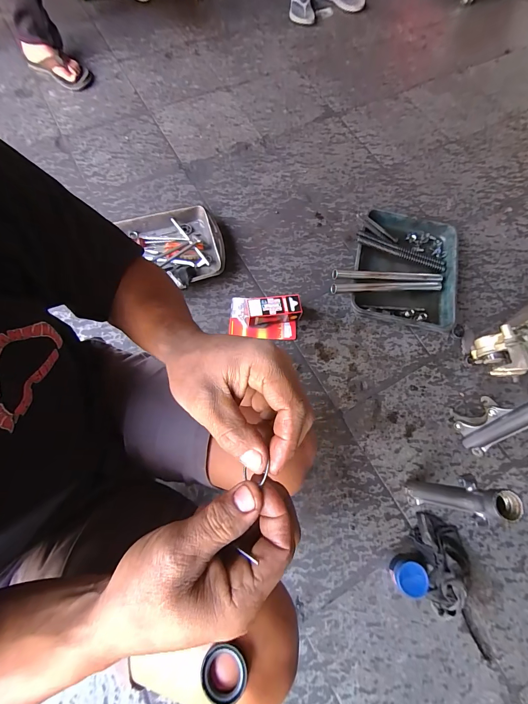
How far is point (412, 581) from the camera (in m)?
0.591
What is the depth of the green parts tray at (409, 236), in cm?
85.2
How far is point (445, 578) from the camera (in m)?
0.588
